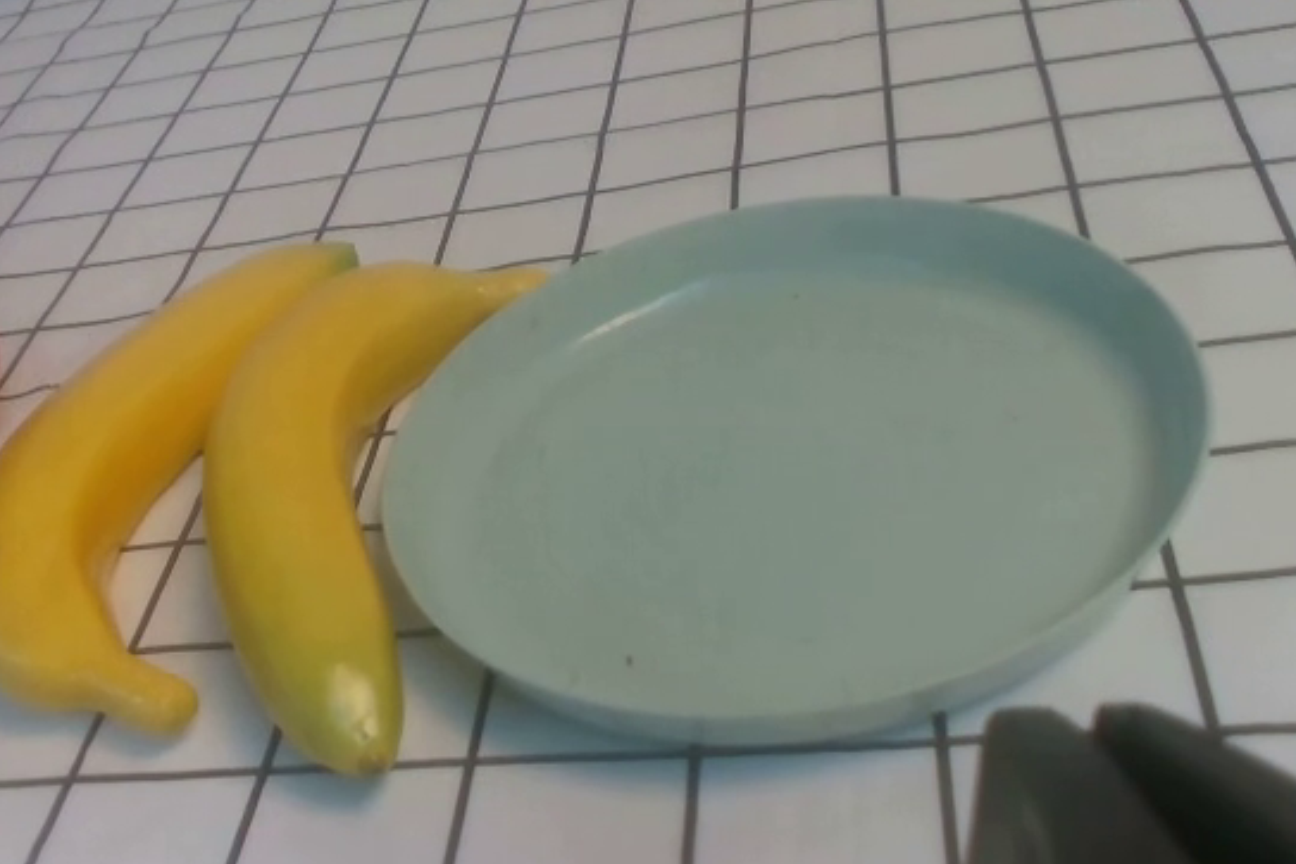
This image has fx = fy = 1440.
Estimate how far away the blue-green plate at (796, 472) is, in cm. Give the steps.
Real size ≈ 17.1 cm
Opposite edges: (386, 531), (1207, 413)
Size in pixels = √((1207 − 386)² + (531 − 413)²) = 829 px
Distance = focal length × real size / size in pixels = 1440 × 17.1 / 829 = 29.7 cm
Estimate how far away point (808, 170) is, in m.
0.442
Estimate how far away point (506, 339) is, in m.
0.376
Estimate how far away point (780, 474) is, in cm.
32.8
